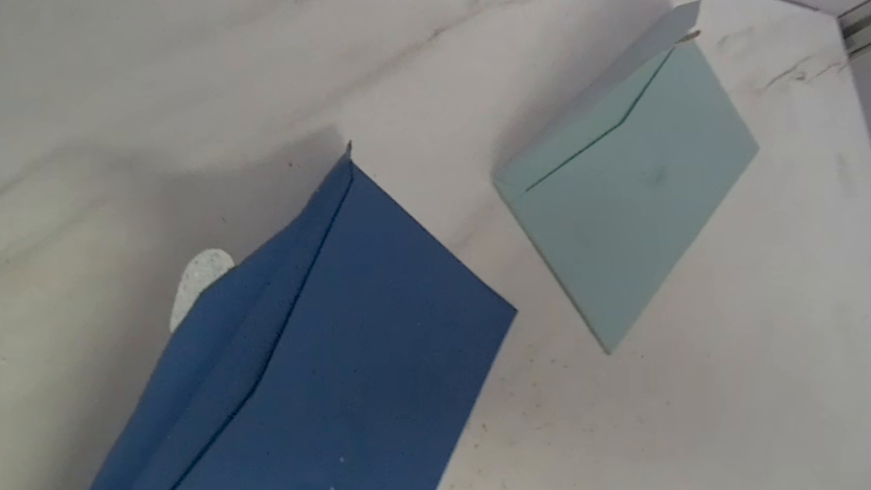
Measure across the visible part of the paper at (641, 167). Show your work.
Actual size: about 11.4 cm
Edges: (578, 99), (700, 230)
Size in the image = sqrt((700 - 578)^2 + (230 - 99)^2) = 179 px
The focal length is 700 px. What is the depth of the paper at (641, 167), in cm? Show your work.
Distance = focal length * actual size / size in the image = 700 * 11.4 / 179 = 44.6 cm
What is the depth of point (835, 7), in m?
0.626
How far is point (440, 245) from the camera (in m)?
0.344
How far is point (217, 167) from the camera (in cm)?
30.0
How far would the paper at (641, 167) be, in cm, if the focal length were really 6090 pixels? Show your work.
Distance = focal length * actual size / size in the image = 6090 * 11.4 / 179 = 387.9 cm
